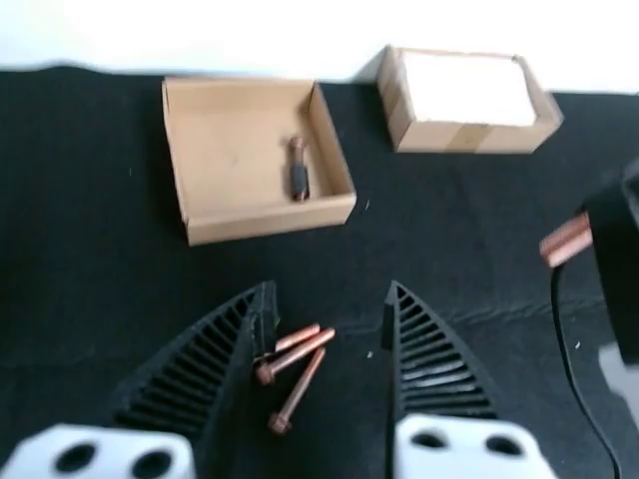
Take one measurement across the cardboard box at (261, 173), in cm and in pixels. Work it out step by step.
Actual size ≈ 15.2 cm
Edges: (248, 78), (270, 234)
Size in pixels = √((270 - 248)² + (234 - 78)²) = 158 px
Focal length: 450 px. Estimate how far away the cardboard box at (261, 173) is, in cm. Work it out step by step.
Distance = focal length · actual size / size in pixels = 450 · 15.2 / 158 = 43.3 cm
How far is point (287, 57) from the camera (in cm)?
47.8
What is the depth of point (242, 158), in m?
0.44
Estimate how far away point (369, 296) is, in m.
0.40
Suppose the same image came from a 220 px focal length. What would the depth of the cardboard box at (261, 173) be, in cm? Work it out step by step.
Distance = focal length · actual size / size in pixels = 220 · 15.2 / 158 = 21.2 cm
